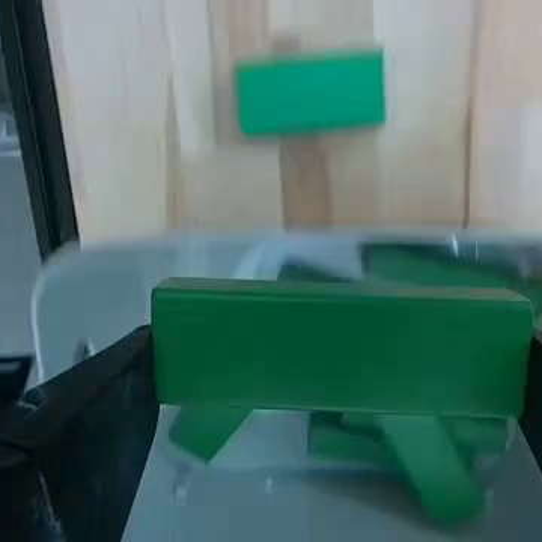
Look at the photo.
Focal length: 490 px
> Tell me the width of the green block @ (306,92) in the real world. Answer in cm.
2.9 cm
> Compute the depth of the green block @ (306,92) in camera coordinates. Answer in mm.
199 mm
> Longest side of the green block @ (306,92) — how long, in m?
0.059 m
